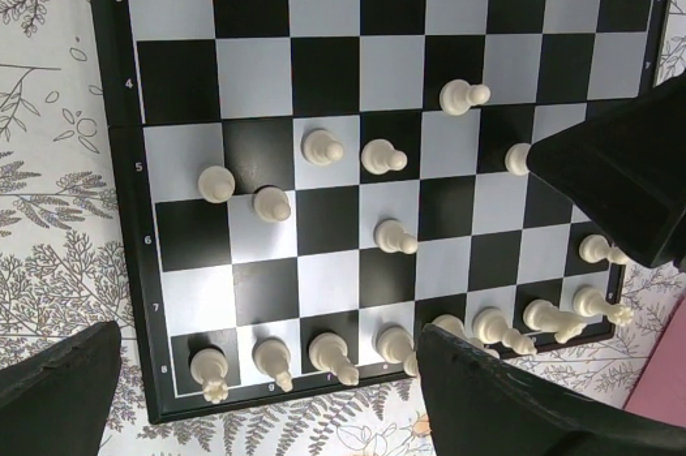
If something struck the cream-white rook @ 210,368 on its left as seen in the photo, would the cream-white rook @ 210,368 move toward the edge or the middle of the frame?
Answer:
the middle
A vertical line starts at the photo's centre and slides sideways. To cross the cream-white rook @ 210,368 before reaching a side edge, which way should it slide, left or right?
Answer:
left
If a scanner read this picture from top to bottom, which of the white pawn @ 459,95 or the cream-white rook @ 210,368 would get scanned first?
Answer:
the white pawn
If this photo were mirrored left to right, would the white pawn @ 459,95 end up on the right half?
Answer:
no
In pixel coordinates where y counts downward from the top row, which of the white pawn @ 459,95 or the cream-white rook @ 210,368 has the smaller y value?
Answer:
the white pawn
